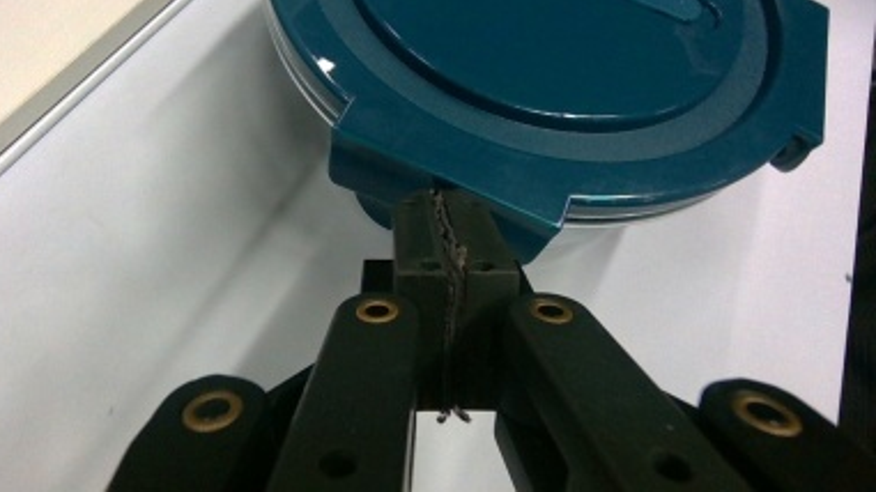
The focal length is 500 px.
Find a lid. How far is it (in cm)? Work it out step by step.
Position in the image: (573, 77)
Endpoints: (311, 98), (821, 98)
Span in the image = 821 - 311 = 510 px
True span ≈ 11.2 cm
Distance = focal length * true span / span in the image = 500 * 11.2 / 510 = 11.0 cm
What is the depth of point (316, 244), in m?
0.163
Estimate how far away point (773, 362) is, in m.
0.161
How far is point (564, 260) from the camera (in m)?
0.169
